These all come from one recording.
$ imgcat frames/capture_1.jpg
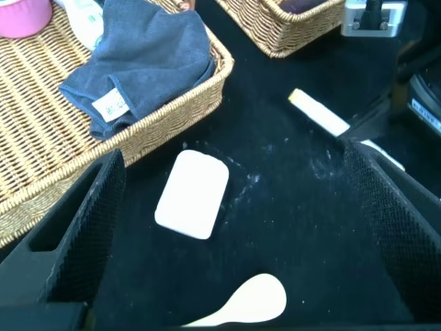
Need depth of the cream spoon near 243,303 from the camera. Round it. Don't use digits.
Eleven inches.
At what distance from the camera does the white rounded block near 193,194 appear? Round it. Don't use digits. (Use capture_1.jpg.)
Twelve inches.
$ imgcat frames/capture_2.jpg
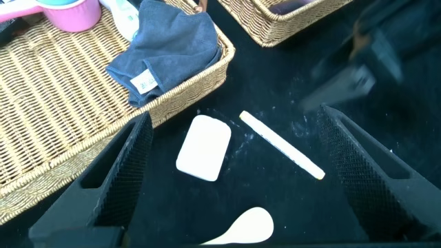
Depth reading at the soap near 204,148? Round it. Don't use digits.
Twelve inches.
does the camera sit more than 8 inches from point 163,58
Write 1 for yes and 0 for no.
1
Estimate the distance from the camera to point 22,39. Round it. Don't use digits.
Fourteen inches.
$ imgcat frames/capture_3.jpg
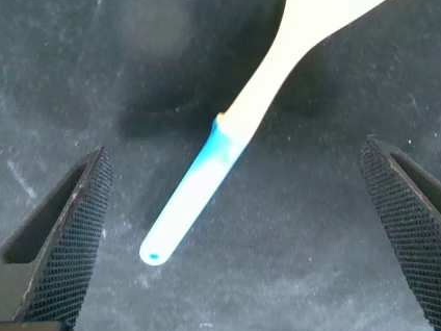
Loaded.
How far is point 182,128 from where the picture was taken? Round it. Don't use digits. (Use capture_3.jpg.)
Five inches.
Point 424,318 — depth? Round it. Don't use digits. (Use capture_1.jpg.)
Three inches.
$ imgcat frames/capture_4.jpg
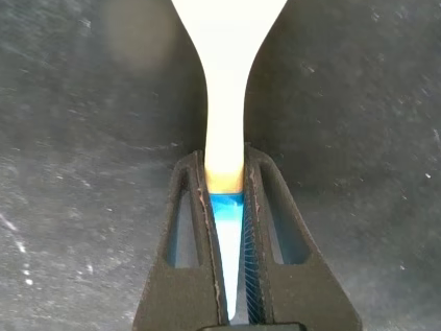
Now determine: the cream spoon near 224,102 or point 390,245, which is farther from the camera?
Point 390,245.
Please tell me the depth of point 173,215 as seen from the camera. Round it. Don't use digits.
Four inches.
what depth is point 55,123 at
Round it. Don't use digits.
Four inches.
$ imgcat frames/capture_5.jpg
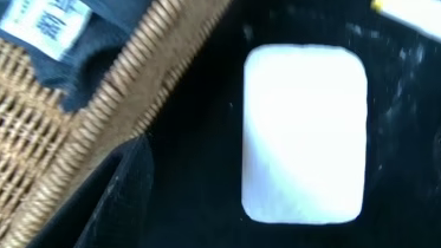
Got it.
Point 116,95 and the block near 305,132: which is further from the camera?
The block near 305,132.
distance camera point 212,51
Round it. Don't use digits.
Eight inches.
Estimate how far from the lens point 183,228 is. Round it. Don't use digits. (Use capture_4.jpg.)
Four inches.
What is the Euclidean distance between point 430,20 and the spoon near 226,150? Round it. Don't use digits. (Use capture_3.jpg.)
Three inches.
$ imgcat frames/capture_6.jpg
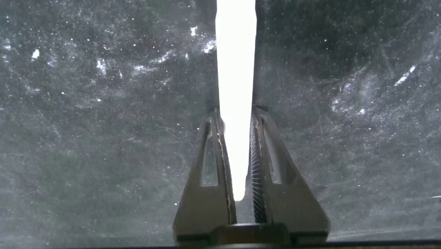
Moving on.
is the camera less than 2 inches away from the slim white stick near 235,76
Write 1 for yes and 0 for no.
0
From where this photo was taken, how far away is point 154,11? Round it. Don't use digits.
Four inches.
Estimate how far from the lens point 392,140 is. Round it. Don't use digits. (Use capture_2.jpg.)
Fifteen inches.
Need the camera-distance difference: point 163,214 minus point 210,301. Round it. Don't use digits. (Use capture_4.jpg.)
Two inches.
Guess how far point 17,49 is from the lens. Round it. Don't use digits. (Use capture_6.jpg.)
Four inches.
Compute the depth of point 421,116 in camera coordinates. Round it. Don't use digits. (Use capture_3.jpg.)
Six inches.
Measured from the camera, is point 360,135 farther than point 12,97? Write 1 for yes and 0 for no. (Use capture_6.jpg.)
1
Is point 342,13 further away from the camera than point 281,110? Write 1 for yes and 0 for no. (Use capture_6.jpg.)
0
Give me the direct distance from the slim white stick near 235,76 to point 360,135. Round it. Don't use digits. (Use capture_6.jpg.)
Four inches.
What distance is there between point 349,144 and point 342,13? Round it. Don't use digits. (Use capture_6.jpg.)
Three inches.
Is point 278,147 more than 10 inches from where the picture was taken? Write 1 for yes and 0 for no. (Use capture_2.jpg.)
1
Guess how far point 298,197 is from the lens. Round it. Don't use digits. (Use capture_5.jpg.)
Seven inches.
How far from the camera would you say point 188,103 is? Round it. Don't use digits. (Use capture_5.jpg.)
Eight inches.
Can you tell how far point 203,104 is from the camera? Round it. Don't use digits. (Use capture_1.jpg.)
Thirteen inches.
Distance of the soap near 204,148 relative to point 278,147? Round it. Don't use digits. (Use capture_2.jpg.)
Five inches.
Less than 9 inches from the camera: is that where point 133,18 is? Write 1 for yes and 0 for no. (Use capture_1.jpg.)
0
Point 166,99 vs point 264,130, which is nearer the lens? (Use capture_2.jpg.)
Point 166,99.
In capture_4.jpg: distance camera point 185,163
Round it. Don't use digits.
Four inches.
